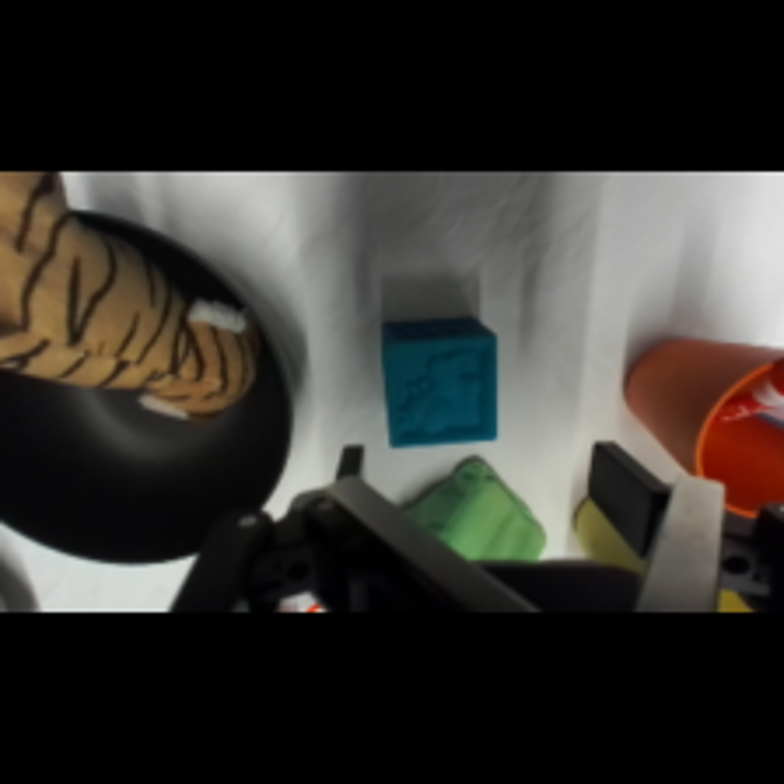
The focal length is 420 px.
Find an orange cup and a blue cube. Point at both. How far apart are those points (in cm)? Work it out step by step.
Orange cup: pixel (677, 390), depth ≈ 21.2 cm
Blue cube: pixel (439, 376), depth ≈ 20.7 cm
Gap across the image ≈ 12.0 cm
Depth gap = 21.2 - 20.7 = 0.5 cm
Distance = sqrt(gap across the image^2 + depth gap^2) = sqrt(12.0^2 + 0.5^2) = 12.0 cm
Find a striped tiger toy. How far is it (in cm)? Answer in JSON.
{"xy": [78, 306], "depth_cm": 15.5}
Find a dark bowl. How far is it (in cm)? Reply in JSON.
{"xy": [92, 474], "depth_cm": 25.0}
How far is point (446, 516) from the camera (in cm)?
25.3
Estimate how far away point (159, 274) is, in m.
0.185
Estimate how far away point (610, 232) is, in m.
0.236
